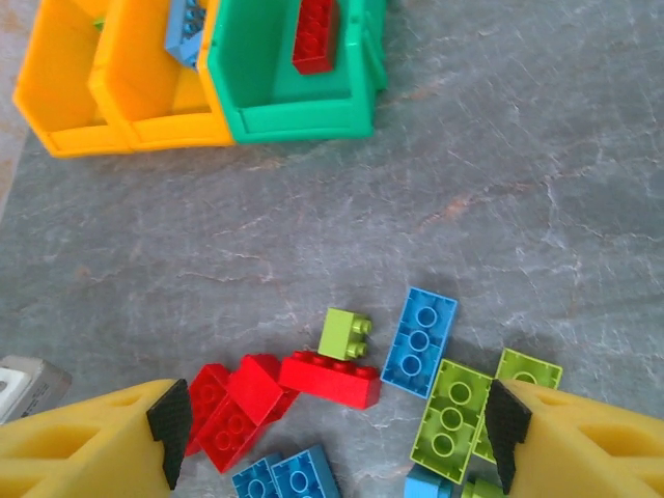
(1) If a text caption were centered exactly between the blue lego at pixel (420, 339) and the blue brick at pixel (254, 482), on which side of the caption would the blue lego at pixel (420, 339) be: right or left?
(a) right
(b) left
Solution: a
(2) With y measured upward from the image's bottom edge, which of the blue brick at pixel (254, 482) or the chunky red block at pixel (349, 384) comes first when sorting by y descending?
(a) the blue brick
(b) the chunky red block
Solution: b
